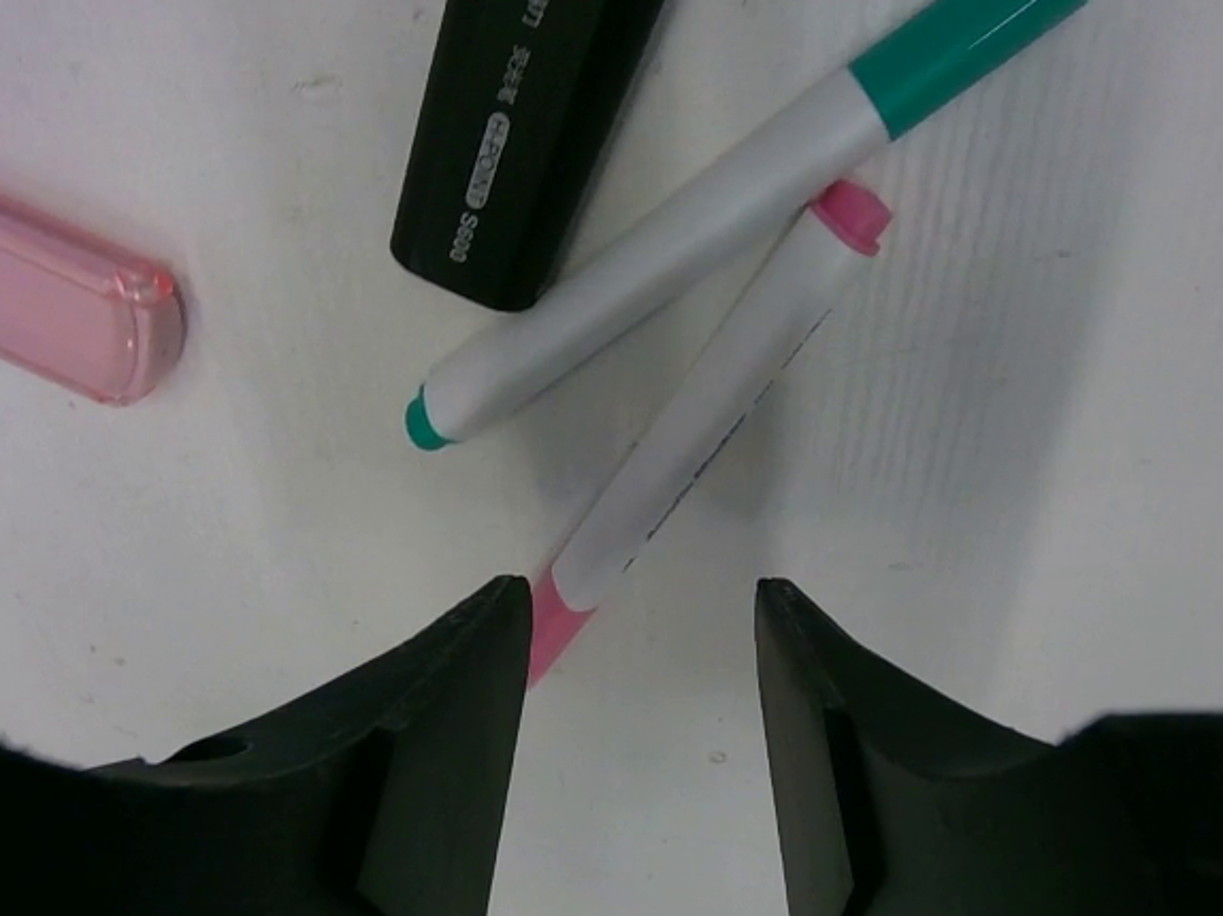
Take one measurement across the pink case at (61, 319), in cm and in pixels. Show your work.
Real size ≈ 2.6 cm
Edge pixels: (37, 374), (97, 237)
Apparent size = √((97 - 37)² + (374 - 237)²) = 150 px
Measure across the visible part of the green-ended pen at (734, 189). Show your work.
Real size ≈ 1.3 cm
Edge pixels: (716, 163), (764, 231)
Apparent size = √((764 - 716)² + (231 - 163)²) = 83 px
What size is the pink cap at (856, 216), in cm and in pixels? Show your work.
Real size ≈ 1.1 cm
Edge pixels: (828, 187), (879, 239)
Apparent size = √((879 - 828)² + (239 - 187)²) = 73 px
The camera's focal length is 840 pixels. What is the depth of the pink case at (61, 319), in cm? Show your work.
Distance from the camera = focal length · real size / apparent size = 840 · 2.6 / 150 = 14.6 cm
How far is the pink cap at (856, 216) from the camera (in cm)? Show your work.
Distance from the camera = focal length · real size / apparent size = 840 · 1.1 / 73 = 12.7 cm
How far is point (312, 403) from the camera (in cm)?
15.5
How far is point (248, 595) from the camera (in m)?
0.181
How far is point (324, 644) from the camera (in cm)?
18.8
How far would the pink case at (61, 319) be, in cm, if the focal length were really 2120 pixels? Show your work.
Distance from the camera = focal length · real size / apparent size = 2120 · 2.6 / 150 = 36.7 cm
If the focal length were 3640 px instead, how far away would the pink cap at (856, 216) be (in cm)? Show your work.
Distance from the camera = focal length · real size / apparent size = 3640 · 1.1 / 73 = 54.8 cm
